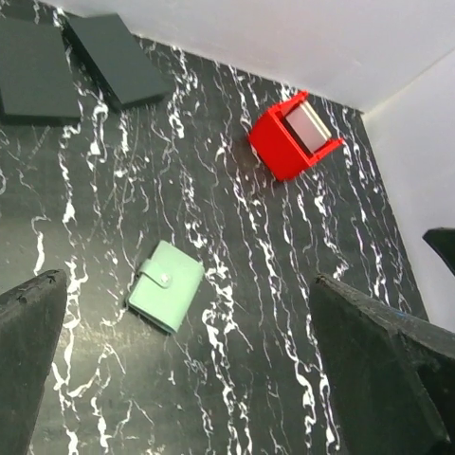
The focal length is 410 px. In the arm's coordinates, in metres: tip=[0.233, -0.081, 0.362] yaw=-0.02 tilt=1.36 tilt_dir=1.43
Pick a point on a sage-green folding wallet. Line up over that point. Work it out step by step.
Sage-green folding wallet: at (171, 272)
Spot straight below the gripper: (15, 374)
Offset right in the picture ≈ 0.167 m
Offset up in the picture ≈ 0.138 m
Picture right, in the arm's axes = (cos(yaw), sin(yaw)) = (cos(-0.02), sin(-0.02)) = (1.000, -0.020)
Picture up, in the arm's axes = (-sin(yaw), cos(yaw)) = (0.020, 1.000)
Move = offset right × picture right + offset up × picture up = 0.167 × (1.000, -0.020) + 0.138 × (0.020, 1.000) = (0.170, 0.135) m
New position = tip + move = (0.233, -0.081) + (0.170, 0.135) = (0.403, 0.054) m
Length of the move = √(0.170² + 0.135²) = 0.217 m
Already lined up (within 0.02 m)? 0.217 ≥ 0.02, so no
